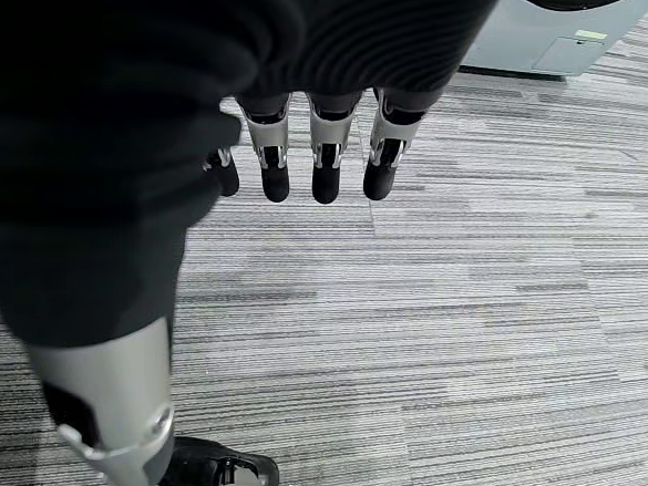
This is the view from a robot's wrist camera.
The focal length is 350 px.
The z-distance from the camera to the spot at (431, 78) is 8.4 centimeters.
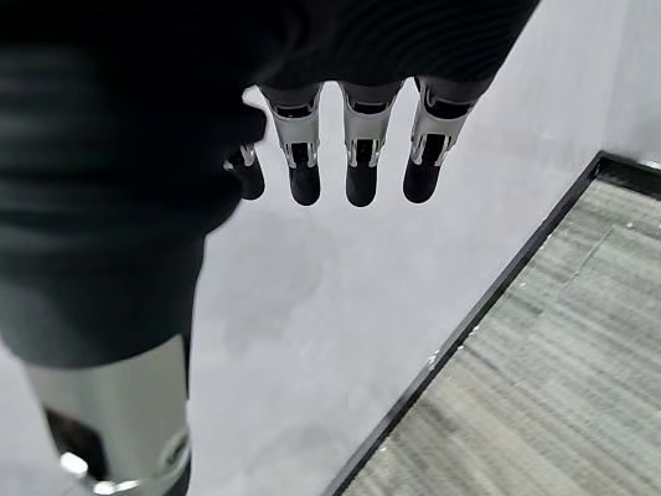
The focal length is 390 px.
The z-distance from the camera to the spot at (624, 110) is 61.9 centimeters.
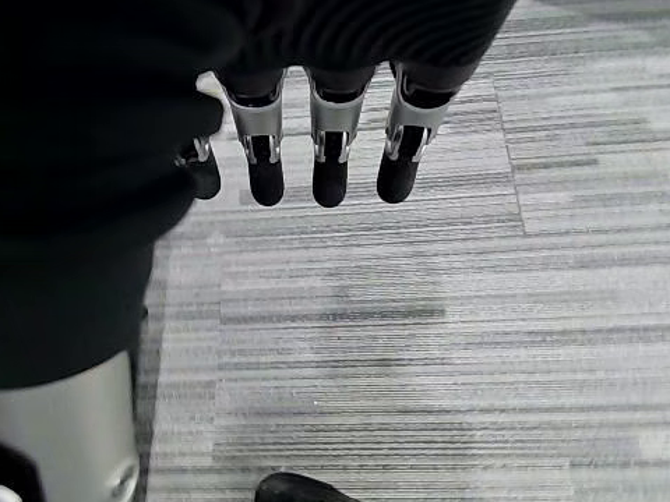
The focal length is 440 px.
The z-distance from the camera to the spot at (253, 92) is 10.7 centimeters.
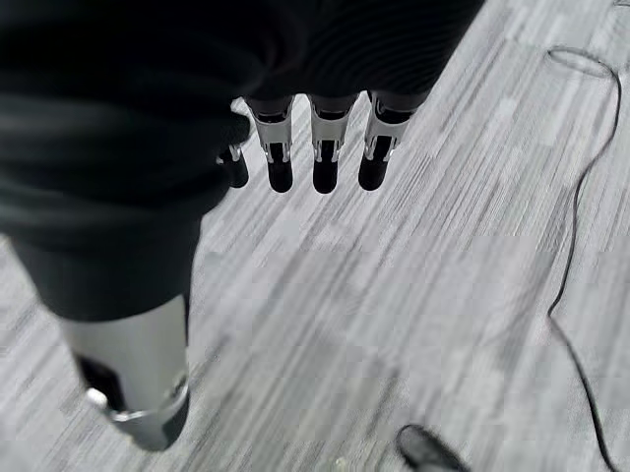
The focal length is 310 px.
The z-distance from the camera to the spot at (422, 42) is 7.6 centimeters.
